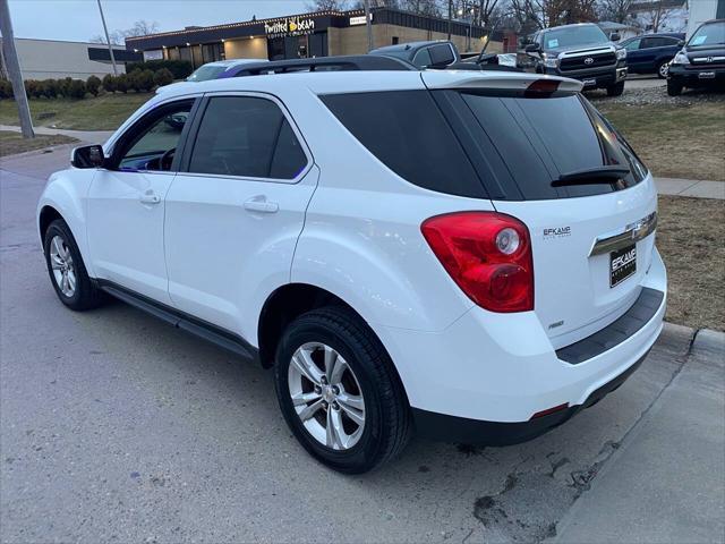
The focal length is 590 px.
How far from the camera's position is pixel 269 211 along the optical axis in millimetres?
2850

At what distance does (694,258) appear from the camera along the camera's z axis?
5195 mm

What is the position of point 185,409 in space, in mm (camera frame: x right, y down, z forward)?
(-1025, 796, 3439)

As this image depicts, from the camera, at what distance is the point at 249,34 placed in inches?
1800

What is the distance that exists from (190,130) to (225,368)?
5.06 feet

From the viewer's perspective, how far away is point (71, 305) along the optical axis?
4.89 metres

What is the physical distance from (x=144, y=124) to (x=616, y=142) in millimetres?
2902

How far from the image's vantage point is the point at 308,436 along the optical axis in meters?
2.94

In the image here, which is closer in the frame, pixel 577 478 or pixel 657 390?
pixel 577 478

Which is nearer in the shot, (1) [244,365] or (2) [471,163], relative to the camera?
(2) [471,163]

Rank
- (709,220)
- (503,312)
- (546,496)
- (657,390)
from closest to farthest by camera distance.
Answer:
(503,312)
(546,496)
(657,390)
(709,220)

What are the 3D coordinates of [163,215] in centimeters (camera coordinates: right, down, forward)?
(-118, -33, 354)

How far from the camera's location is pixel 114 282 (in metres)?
4.21

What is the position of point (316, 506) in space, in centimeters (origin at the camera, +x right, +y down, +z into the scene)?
(-21, 105, 266)

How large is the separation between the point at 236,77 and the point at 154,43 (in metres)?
55.2

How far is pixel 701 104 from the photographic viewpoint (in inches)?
516

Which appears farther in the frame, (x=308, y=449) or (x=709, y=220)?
(x=709, y=220)

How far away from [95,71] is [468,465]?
8056 cm

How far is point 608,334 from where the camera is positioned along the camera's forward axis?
259 centimetres

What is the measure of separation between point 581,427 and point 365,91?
2130 mm

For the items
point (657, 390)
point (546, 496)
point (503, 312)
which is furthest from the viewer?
point (657, 390)

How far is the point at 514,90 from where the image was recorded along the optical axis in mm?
2641

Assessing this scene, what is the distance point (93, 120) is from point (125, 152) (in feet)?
72.1
